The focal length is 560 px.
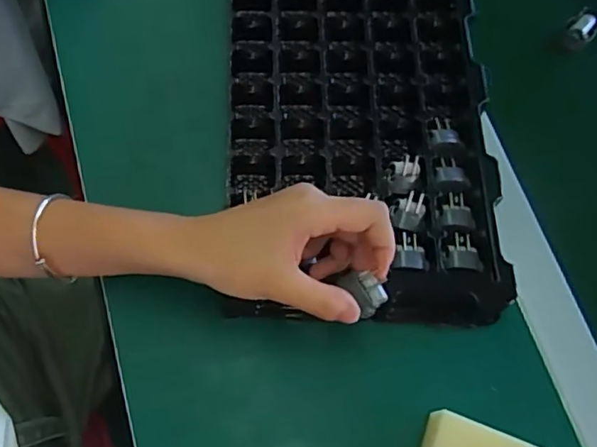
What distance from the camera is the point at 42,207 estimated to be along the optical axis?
1.186 ft

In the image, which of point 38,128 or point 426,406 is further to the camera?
point 38,128

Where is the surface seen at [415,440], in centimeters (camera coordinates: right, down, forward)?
(7.8, 14.9, 38.4)

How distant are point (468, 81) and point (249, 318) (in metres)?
0.251

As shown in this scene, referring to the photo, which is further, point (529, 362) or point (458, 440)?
point (529, 362)

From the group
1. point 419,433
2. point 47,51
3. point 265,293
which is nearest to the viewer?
point 265,293

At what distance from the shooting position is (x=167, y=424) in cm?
37.7

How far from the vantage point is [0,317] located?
49.7 centimetres

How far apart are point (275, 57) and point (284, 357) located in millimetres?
242

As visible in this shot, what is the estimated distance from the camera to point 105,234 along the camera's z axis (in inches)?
14.24

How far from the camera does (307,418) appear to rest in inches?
14.97

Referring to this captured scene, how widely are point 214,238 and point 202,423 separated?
13.6 centimetres

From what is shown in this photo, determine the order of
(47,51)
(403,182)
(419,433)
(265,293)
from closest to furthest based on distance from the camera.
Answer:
(265,293)
(419,433)
(403,182)
(47,51)

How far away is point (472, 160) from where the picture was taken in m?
0.458

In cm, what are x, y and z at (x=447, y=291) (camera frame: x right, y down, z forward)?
(10.0, 4.9, 40.5)

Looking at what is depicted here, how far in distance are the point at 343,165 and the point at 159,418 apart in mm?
235

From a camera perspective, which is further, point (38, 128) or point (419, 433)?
point (38, 128)

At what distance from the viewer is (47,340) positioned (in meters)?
0.517

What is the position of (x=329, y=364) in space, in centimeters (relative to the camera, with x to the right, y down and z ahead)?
(2.1, 10.0, 39.6)

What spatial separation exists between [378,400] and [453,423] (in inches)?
1.90

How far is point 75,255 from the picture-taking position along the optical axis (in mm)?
362

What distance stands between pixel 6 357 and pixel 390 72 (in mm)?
419

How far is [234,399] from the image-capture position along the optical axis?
15.22 inches
